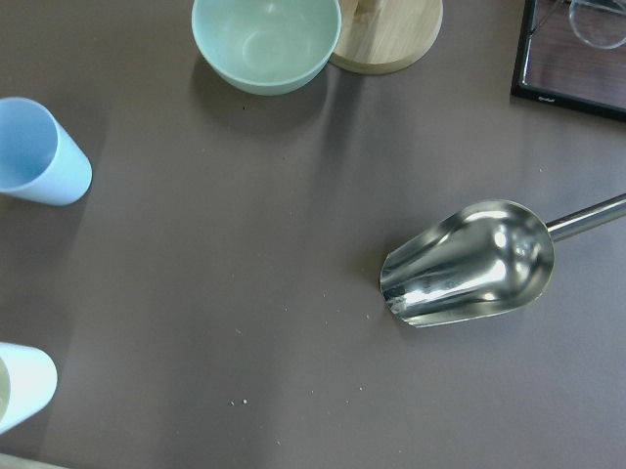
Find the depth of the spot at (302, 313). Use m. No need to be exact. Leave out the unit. 0.41
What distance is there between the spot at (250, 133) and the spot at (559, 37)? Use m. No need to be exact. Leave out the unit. 0.34
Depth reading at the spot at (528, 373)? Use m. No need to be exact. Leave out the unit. 0.41
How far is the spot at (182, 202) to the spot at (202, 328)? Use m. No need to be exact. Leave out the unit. 0.12
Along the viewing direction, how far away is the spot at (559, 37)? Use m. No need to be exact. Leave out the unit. 0.47
